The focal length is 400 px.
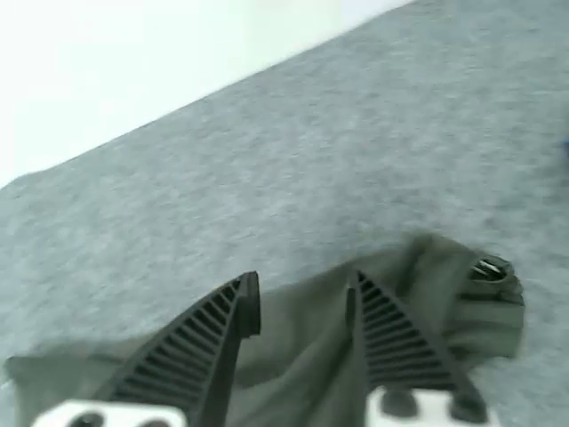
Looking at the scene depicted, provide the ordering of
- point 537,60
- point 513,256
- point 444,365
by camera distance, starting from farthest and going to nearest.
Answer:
point 537,60 > point 513,256 > point 444,365

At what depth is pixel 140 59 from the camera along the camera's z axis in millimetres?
375

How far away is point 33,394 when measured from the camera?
295mm

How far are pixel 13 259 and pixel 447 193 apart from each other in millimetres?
379

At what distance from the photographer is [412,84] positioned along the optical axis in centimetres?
38.2

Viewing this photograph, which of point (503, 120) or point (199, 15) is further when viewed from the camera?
point (199, 15)

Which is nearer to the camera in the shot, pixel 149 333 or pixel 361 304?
pixel 361 304

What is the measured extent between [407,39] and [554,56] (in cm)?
13.5

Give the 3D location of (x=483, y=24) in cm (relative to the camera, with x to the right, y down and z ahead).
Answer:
(20.2, -19.2, 40.6)

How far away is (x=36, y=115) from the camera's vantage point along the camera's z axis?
1.223ft

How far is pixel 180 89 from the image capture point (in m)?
0.413

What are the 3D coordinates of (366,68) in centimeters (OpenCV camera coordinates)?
(8.4, -14.7, 40.4)

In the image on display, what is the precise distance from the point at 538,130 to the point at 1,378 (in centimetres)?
47.2

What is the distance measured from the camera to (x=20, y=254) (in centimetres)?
36.2

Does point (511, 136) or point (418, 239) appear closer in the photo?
point (418, 239)

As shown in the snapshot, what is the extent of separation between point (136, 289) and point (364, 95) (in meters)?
0.270

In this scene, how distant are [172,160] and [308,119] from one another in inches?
5.39

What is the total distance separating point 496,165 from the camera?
325mm

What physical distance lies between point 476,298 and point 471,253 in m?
0.034

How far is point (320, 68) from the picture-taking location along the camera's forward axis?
1.365 feet

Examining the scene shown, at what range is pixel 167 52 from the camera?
382 millimetres

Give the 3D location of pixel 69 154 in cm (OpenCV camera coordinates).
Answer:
(-22.2, -6.3, 42.1)

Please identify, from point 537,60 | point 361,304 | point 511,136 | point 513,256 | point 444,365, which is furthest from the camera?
point 537,60
